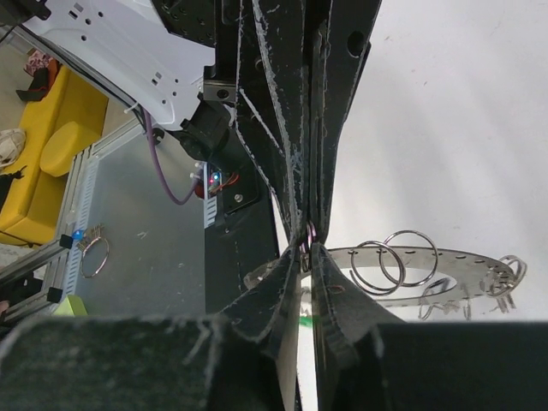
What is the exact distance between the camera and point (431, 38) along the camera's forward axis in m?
0.54

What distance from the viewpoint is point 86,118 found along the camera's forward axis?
277.3 cm

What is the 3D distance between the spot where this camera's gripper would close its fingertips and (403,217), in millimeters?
325

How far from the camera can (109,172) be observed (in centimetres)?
90.6

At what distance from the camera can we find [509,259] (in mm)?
354

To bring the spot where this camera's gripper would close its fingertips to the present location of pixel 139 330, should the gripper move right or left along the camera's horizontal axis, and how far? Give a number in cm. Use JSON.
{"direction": "left", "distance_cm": 2.5}

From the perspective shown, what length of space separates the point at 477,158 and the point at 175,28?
35.1 cm

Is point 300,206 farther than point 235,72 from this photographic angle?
No

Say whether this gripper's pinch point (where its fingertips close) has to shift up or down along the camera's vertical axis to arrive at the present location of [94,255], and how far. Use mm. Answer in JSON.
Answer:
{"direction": "down", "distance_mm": 83}

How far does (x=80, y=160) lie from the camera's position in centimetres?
102.2

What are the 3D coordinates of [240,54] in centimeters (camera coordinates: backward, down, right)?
(-16.9, -6.8, -1.5)

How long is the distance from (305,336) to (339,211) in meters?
0.17

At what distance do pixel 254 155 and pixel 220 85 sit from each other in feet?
0.14

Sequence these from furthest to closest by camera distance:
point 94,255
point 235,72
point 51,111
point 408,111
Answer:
point 51,111 > point 94,255 > point 408,111 > point 235,72

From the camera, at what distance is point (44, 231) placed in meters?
2.27

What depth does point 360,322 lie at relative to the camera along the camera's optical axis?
0.236 ft

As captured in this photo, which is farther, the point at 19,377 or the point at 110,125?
the point at 110,125

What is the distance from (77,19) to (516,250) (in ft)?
1.77

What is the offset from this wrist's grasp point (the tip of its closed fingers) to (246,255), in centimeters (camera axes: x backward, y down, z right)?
(-40.5, 5.5, -5.3)

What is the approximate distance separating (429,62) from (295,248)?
0.50 meters

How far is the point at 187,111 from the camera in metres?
0.55

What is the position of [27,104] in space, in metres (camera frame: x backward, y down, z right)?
(-2.919, -0.748, -1.820)

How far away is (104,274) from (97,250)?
0.07 m

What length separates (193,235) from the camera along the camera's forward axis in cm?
64.2

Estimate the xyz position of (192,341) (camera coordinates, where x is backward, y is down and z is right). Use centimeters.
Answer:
(-3.3, 1.2, -0.7)

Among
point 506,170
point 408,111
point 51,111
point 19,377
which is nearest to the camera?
point 19,377
